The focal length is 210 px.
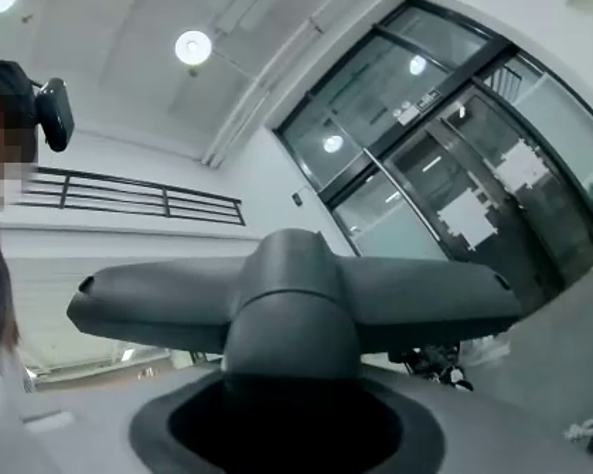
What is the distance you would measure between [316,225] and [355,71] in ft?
9.05

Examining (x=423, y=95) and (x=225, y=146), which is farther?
(x=225, y=146)

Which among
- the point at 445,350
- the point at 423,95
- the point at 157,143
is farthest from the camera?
the point at 157,143

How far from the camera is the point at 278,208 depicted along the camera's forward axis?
3361 mm

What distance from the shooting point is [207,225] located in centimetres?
267.8

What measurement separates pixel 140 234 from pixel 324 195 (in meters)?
2.46

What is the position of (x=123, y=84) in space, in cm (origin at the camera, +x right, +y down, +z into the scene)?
(-254.6, -236.0, 229.4)

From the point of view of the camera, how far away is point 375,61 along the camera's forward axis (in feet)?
9.45

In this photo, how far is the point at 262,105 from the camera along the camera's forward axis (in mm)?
3538

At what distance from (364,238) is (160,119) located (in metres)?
3.88

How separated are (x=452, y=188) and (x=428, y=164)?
415 mm

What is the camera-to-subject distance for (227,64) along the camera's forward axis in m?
3.00

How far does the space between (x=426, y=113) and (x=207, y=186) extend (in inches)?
142.19

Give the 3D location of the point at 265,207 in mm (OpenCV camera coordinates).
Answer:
(-519, -502, 3546)

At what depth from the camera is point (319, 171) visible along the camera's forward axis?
3.42 meters

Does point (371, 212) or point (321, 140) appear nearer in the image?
point (371, 212)

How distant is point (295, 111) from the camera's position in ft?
12.42

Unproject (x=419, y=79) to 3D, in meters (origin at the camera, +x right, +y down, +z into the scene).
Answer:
(1.758, -2.261, 2.473)

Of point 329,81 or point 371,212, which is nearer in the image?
point 371,212

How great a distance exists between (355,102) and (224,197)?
2.73 metres

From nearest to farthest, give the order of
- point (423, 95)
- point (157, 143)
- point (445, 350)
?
1. point (445, 350)
2. point (423, 95)
3. point (157, 143)

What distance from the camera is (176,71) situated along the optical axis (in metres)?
2.66

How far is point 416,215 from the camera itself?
2.42 metres
